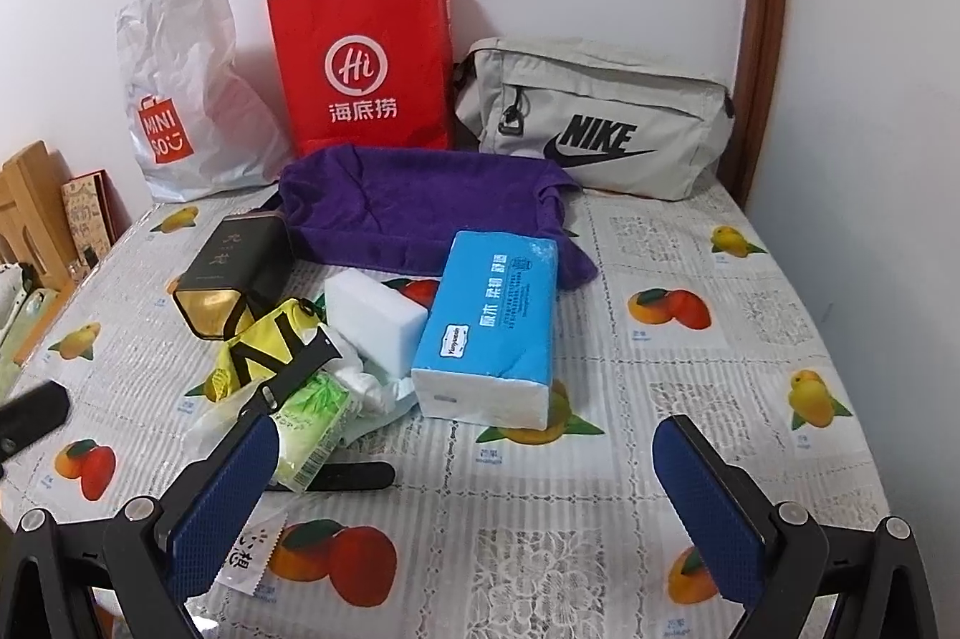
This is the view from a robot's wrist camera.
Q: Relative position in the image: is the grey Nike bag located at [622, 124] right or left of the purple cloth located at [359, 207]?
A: Right
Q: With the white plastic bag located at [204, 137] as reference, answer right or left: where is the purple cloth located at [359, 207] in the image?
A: Right
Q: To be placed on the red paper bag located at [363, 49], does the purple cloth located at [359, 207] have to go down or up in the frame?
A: Up
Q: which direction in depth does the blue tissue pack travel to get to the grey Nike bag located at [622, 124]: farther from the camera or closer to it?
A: Farther
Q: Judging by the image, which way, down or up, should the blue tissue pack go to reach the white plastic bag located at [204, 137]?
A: Up
